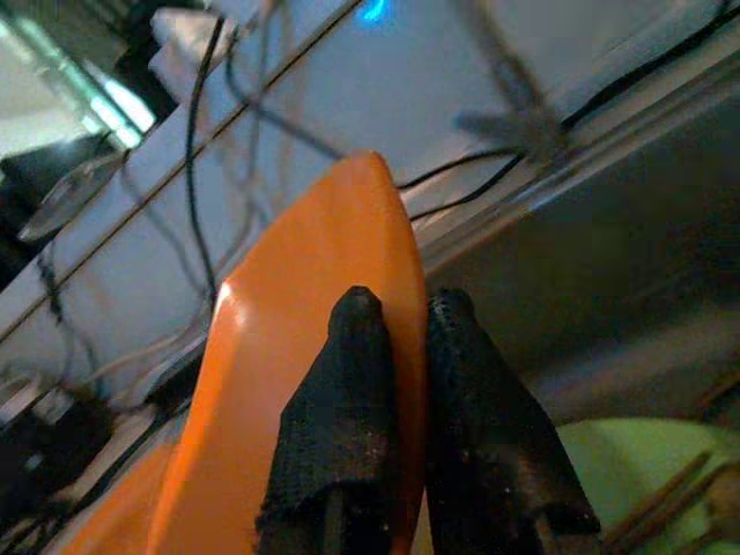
If I drew a straight line from the spot at pixel (339, 377) to the spot at pixel (540, 239), how long would it be? [m] A rough figure will do. -> 0.33
Judging by depth only, is the spot at pixel (58, 507) nearer to the viewer than the spot at pixel (96, 331)? True or false? -> True.
am i right that the spot at pixel (139, 53) is further from camera than the spot at pixel (339, 377)
True or false? -> True.
At what distance from the camera does the spot at pixel (695, 76) appear? [m] A rough figure will do. -> 0.33
The spot at pixel (540, 239) is less than 0.21 m from camera, true? True or false? -> False.
What is the depth value of the spot at pixel (475, 86)? [m] A rough figure will do. -> 0.39
